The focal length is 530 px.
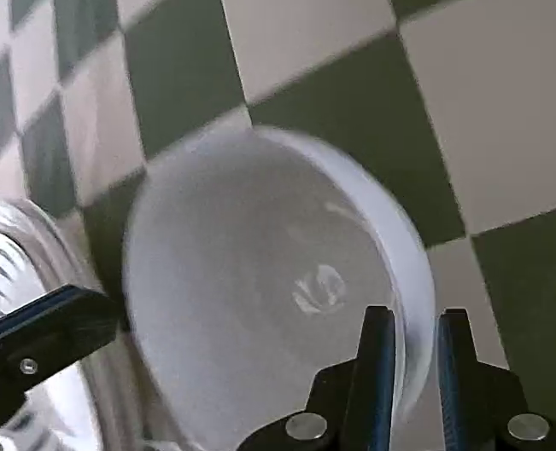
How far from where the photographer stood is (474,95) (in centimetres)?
15.9

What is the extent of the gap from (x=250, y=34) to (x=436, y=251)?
11.7 centimetres

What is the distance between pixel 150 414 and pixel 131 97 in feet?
0.55

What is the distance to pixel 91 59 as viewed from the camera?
28.9cm

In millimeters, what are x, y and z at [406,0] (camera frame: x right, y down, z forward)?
(42, -79, 169)

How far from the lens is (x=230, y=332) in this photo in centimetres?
20.0

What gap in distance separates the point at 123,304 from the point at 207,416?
118mm

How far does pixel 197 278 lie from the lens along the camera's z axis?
197mm

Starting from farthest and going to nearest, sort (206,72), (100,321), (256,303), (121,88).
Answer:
(121,88) > (206,72) > (256,303) > (100,321)

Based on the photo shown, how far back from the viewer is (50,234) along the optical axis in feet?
0.88

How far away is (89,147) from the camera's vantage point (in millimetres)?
296

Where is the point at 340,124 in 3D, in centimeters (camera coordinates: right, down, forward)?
(2.2, -3.7, 19.1)

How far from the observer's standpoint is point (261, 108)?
0.698 feet

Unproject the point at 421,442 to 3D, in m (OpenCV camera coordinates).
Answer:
(0.051, 0.085, 0.188)

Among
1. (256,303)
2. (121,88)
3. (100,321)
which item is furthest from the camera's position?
(121,88)

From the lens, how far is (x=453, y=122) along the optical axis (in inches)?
6.49

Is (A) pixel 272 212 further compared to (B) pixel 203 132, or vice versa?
(B) pixel 203 132

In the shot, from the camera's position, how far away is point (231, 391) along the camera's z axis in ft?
0.65

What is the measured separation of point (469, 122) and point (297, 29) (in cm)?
7.9

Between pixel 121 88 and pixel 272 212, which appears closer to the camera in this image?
pixel 272 212

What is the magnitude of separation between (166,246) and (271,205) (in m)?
0.04

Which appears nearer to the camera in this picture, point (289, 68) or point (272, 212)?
point (272, 212)

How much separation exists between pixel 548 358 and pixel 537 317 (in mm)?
15
